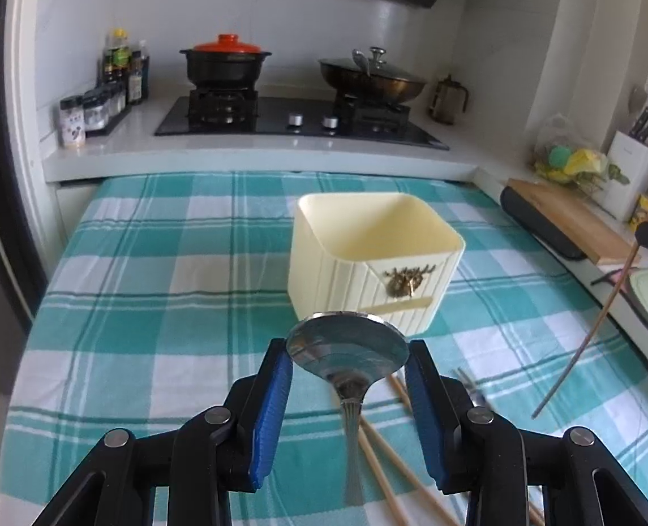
Query: Compute the norm of the vector from point column 116, row 341 to point column 166, row 9. Answer in meters.
Result: 1.082m.
Query: How far is point column 116, row 341 from me, looking through this camera? Answer in meters.
Result: 0.329m.
Query: How far is point column 328, row 357 from me, looking through this camera? Answer in meters.
Result: 0.106m.
Query: Distance from camera to point column 433, row 520: does it exceed 0.1m? (Y/N)
Result: Y.
Query: Where along the depth axis is point column 502, row 285, counting from the camera? Answer in meters.
Result: 0.513m.
Query: Estimate how far point column 433, row 520 lies from point column 101, row 348 in the physical scene. Answer in meters.
Result: 0.367m.
